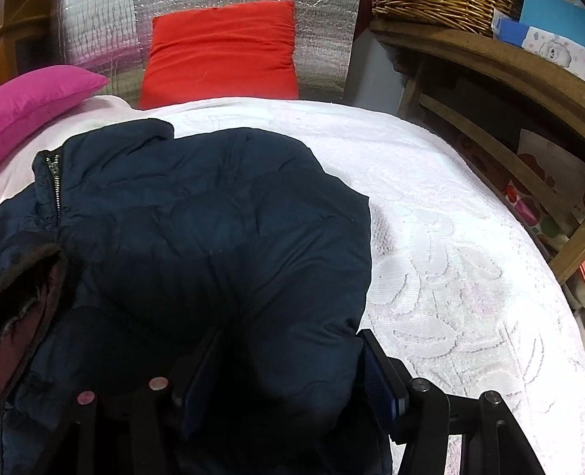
- far object pixel (416, 395) vs pixel (227, 337): pixel (227, 337)
- point-to-point distance pixel (359, 368)–pixel (304, 90) (millimeters): 848
- pixel (304, 90) observed depth (millimeters): 756
- more remote of pixel (359, 368) and pixel (421, 364): pixel (421, 364)
- pixel (194, 401) depth value (millimeters): 66
- depth to pixel (286, 431) (millimeters): 80
